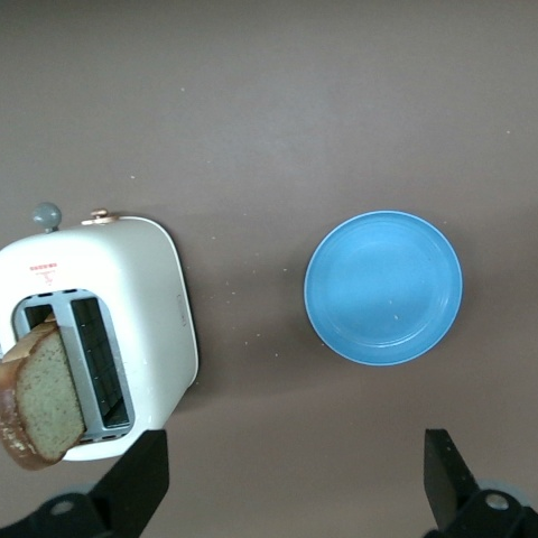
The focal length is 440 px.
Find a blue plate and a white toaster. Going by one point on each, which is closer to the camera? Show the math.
Blue plate: at (382, 283), depth: about 55.6 cm
White toaster: at (105, 274), depth: about 38.5 cm
Comparison: 38.5 < 55.6
Answer: white toaster
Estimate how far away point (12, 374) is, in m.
0.333
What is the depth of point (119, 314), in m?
0.390
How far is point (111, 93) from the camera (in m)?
0.503
